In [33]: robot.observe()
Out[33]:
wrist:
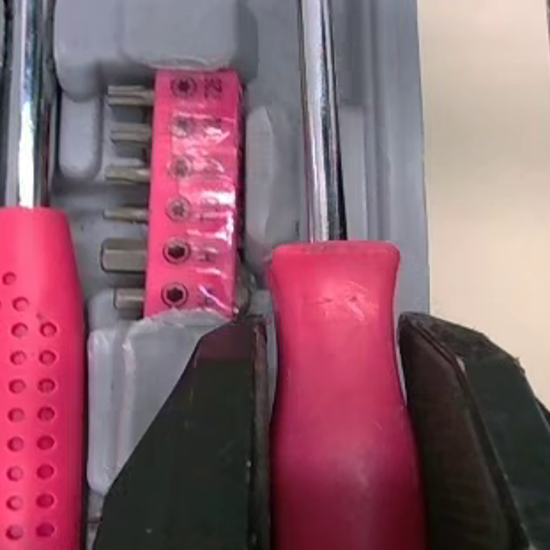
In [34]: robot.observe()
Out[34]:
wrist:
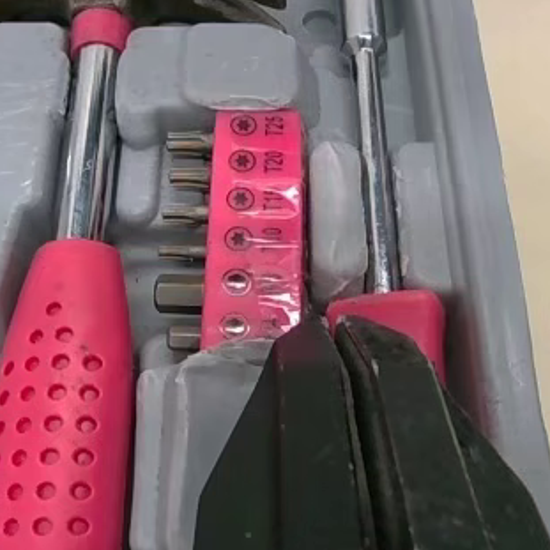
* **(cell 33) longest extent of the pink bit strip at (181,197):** 4 centimetres
